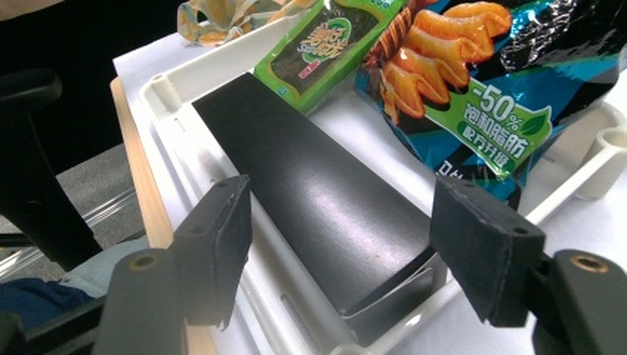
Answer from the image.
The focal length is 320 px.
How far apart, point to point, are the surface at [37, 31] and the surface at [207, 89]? My estimate is 108.0 centimeters.
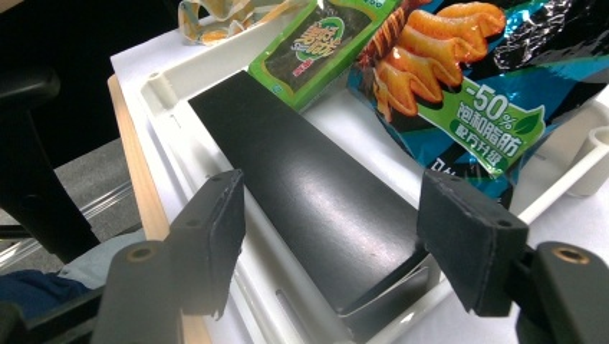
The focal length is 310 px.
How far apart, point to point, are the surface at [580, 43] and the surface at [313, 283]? My estimate is 14.4 centimeters.
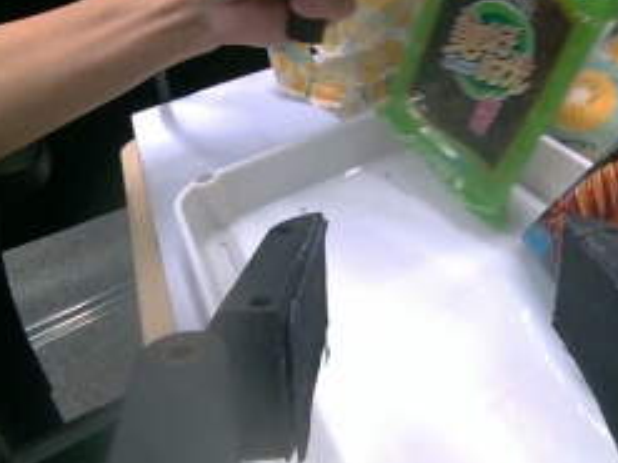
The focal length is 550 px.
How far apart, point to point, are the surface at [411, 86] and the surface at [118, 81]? My estimate is 17.9 centimeters.
